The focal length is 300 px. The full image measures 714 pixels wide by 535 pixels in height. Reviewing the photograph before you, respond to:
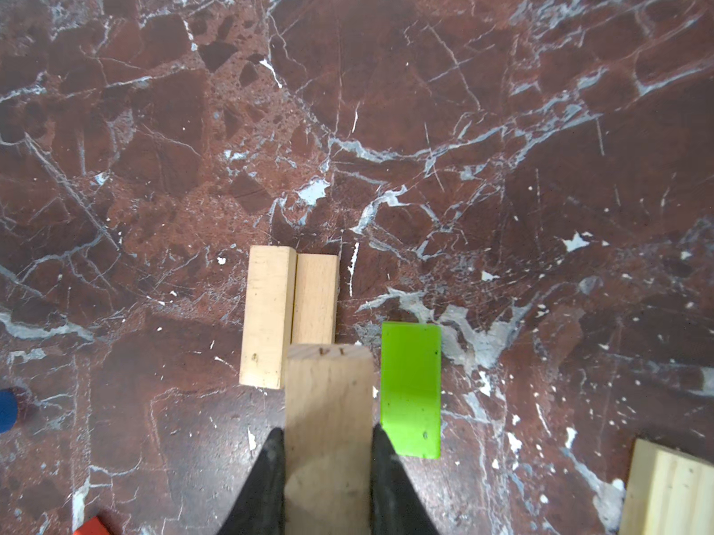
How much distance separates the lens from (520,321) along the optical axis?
0.18 metres

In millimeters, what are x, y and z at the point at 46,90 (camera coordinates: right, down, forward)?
(-267, -144, 230)

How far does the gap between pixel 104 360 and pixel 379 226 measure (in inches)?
8.60

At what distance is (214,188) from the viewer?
0.684ft

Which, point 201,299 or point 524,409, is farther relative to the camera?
point 201,299

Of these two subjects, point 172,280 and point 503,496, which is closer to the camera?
point 503,496

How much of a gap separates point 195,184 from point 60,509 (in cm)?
24.2

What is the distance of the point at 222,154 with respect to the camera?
21.1cm

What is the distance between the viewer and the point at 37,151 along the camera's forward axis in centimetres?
22.5

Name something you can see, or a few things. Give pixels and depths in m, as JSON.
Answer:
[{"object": "pale wood bar", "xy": [329, 393], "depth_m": 0.084}, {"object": "lime-green bar", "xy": [411, 389], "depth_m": 0.157}]

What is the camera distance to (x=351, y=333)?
191 mm

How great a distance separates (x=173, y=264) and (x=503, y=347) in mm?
222

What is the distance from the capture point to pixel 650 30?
197 millimetres

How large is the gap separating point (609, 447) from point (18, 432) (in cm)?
39.4

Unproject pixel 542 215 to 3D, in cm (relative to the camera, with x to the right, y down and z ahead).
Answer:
(10.7, -2.8, 19.1)

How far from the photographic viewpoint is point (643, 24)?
198mm

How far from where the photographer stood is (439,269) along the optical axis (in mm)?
192
